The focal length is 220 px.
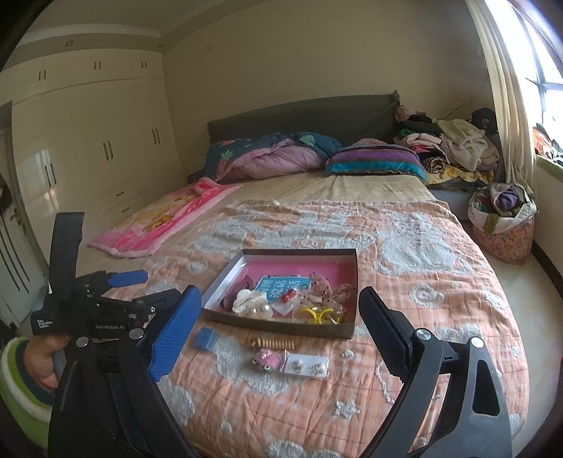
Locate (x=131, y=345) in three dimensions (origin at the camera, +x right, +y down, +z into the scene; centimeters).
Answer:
(-6.3, 4.9, 6.6)

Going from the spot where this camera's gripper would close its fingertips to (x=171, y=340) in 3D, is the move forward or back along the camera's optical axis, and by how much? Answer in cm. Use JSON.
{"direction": "back", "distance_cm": 4.9}

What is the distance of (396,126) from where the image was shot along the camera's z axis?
167.4 cm

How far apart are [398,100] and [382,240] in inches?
73.84

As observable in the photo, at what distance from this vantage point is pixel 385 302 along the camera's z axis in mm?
361

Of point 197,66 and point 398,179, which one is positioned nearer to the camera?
point 398,179

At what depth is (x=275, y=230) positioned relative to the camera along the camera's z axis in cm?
72.9

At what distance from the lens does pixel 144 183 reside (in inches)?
90.63

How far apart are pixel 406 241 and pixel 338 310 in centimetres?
33.6

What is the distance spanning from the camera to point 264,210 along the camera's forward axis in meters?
0.91

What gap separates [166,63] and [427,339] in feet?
12.30

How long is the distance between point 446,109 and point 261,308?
2481 millimetres

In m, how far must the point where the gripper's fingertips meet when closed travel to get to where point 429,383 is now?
0.10

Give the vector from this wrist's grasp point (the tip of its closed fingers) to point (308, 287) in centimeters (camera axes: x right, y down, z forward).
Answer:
(5.9, 8.3, 31.8)

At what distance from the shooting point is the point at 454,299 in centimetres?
30.6

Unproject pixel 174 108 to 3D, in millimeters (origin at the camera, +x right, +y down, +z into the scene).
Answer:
(-1515, -1760, 2486)

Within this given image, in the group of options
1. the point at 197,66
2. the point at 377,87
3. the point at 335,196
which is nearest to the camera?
the point at 335,196

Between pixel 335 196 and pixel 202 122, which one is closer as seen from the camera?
pixel 335 196

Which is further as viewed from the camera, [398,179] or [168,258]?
[398,179]

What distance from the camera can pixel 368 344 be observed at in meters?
0.30

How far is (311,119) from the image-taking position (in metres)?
1.95

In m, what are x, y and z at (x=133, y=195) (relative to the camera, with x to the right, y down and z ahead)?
(-1.774, -0.431, 2.163)

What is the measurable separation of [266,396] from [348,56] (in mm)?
2621

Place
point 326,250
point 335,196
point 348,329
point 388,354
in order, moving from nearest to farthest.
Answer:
point 388,354 < point 348,329 < point 326,250 < point 335,196

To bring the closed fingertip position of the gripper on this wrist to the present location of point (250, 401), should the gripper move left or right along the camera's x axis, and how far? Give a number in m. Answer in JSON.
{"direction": "left", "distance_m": 0.045}

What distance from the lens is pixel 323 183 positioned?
117.4 cm

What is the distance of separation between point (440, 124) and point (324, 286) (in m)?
1.94
